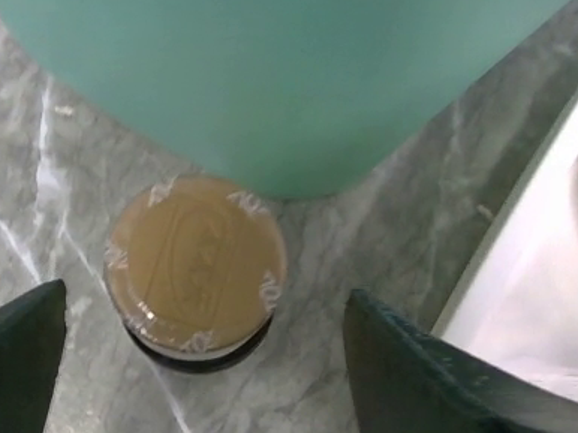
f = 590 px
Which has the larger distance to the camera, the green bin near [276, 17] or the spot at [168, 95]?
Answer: The spot at [168, 95] lies farther out.
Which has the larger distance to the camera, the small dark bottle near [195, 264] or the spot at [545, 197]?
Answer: The spot at [545, 197] lies farther out.
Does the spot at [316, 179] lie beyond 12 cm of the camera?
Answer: Yes
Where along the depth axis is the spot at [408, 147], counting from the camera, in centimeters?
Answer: 26.4 cm, roughly.
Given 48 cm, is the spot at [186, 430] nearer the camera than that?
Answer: Yes
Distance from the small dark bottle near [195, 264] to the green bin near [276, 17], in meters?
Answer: 0.049 m
